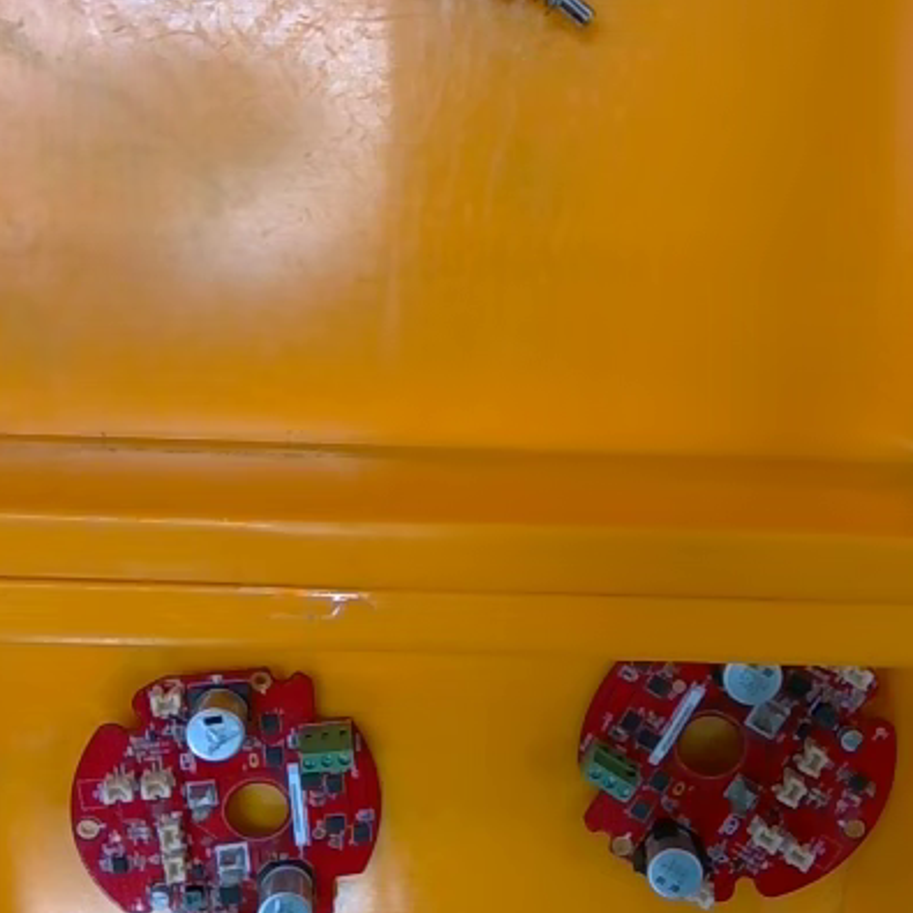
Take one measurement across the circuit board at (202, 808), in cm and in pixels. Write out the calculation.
Actual size ≈ 9.1 cm
Edge pixels: (76, 837), (376, 770)
Size in pixels = √((376 − 76)² + (837 − 770)²) = 307 px
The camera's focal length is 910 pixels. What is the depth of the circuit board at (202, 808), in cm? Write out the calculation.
Depth = focal length × actual size ÷ size in pixels = 910 × 9.1 ÷ 307 = 27.0 cm
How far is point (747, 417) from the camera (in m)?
0.250
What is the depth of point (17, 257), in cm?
23.8
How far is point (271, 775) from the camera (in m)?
0.272
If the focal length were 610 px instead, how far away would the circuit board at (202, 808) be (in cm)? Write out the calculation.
Depth = focal length × actual size ÷ size in pixels = 610 × 9.1 ÷ 307 = 18.1 cm
